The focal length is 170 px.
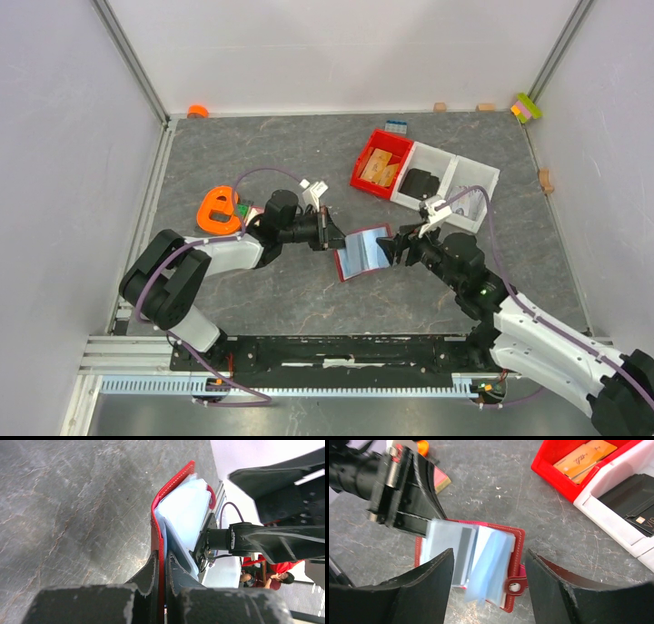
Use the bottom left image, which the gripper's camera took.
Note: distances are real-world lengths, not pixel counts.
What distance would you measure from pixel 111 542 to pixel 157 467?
16.8 centimetres

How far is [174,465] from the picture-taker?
0.360m

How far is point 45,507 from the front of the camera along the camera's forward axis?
0.156 metres

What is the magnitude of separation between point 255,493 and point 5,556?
0.264 m

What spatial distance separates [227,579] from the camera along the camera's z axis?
72.7cm

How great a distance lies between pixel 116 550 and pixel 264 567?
11.621 ft

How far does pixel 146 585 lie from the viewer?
74mm

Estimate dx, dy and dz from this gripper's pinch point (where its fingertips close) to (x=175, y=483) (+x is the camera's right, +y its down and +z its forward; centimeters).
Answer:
(1.2, -6.4, 0.6)

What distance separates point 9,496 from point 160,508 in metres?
0.124

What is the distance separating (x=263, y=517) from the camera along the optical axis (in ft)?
0.713

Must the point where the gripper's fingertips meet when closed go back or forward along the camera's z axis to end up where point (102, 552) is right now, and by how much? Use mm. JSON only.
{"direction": "forward", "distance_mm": 59}

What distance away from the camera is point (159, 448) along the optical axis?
31.1cm

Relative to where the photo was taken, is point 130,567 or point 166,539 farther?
point 130,567

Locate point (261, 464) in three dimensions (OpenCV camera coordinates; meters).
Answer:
(0.335, -0.238, 0.573)

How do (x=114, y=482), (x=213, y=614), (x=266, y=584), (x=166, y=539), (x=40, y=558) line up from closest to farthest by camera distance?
(x=213, y=614)
(x=166, y=539)
(x=40, y=558)
(x=114, y=482)
(x=266, y=584)

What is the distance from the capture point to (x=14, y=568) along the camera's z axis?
0.451 feet

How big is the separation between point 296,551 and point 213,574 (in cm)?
40.3

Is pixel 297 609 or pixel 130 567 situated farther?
pixel 297 609

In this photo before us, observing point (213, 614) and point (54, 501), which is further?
point (54, 501)

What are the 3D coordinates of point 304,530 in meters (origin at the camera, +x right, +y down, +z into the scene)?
(0.130, -0.002, 0.153)

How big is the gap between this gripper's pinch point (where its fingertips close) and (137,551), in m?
0.120

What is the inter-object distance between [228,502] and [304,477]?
55.9cm

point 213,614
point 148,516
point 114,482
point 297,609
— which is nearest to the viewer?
point 213,614

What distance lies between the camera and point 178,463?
14.72 inches

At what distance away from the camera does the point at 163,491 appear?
0.147m

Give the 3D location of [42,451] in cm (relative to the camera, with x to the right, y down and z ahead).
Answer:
(-11.6, -7.7, 15.5)

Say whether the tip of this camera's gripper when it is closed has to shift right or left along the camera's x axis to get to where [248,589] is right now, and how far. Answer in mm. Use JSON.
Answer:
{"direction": "right", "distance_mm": 19}
